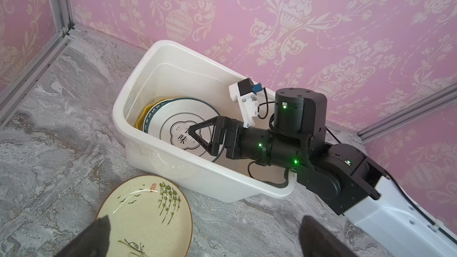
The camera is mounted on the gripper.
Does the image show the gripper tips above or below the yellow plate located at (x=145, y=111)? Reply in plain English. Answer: The gripper tips appear below the yellow plate located at (x=145, y=111) in the image.
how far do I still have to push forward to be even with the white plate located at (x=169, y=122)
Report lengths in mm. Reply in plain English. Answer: Looking down the gripper's axis, the fingertips are behind the white plate located at (x=169, y=122) by 356mm.
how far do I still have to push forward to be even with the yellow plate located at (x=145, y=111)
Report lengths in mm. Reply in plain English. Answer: Looking down the gripper's axis, the fingertips are behind the yellow plate located at (x=145, y=111) by 354mm.
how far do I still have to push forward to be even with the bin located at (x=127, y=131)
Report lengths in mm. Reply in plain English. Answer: Looking down the gripper's axis, the fingertips are behind the bin located at (x=127, y=131) by 184mm.
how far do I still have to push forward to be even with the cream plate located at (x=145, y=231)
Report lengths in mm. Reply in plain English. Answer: Looking down the gripper's axis, the fingertips are behind the cream plate located at (x=145, y=231) by 184mm.
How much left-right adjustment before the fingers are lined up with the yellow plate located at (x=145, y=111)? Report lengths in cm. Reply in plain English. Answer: For the fingers to line up with the yellow plate located at (x=145, y=111), the hand should shift 13.3cm left.
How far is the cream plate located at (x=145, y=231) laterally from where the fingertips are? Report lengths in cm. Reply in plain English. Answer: Measured left/right from the fingertips, the cream plate located at (x=145, y=231) sits 11.1cm left.
